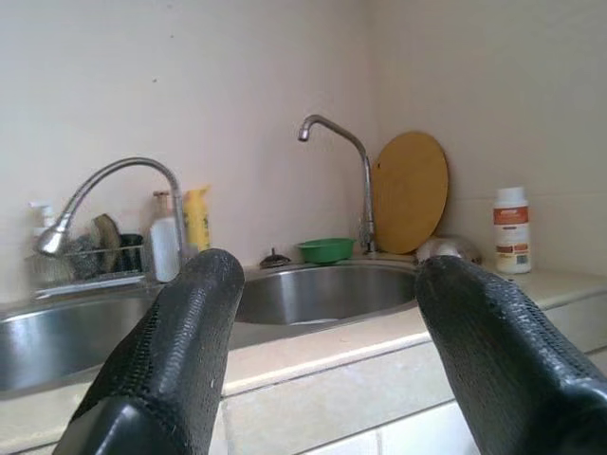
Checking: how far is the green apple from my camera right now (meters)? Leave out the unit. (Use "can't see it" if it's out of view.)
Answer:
can't see it
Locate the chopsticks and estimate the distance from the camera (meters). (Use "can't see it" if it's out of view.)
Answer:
can't see it
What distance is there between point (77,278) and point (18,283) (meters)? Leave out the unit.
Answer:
0.123
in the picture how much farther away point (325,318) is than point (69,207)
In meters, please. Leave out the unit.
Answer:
0.260
